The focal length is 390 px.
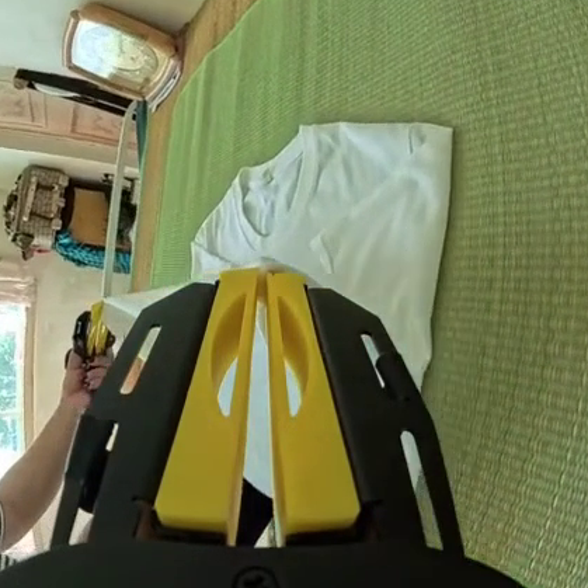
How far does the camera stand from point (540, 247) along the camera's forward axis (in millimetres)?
291

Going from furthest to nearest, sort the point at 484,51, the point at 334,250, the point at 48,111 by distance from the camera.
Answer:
the point at 48,111, the point at 334,250, the point at 484,51

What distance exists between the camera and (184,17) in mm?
1174

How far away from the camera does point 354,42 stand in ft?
1.668

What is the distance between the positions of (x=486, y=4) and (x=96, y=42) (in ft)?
4.650

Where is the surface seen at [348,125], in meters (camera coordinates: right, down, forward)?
(0.076, -0.223, 0.498)

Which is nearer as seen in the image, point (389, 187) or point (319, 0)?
point (389, 187)

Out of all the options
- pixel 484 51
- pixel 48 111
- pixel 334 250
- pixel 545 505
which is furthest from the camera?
pixel 48 111

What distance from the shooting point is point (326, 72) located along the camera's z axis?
56.1 cm

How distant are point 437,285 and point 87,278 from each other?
3.926m

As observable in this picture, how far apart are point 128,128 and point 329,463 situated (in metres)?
1.865

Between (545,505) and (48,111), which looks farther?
(48,111)

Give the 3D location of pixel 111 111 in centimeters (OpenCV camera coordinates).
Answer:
(-93.5, -95.6, 178.5)

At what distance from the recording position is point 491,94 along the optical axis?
1.076ft

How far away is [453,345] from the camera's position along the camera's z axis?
0.351m

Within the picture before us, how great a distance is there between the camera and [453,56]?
36.0cm

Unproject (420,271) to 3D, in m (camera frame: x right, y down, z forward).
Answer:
(0.122, -0.021, 0.373)

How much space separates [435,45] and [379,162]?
0.498ft

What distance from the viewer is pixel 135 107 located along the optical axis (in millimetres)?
1608

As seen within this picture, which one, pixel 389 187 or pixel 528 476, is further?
pixel 389 187

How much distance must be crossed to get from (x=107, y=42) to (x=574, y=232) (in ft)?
5.097

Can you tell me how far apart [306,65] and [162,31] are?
3.328 feet

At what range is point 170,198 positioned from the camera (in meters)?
1.216
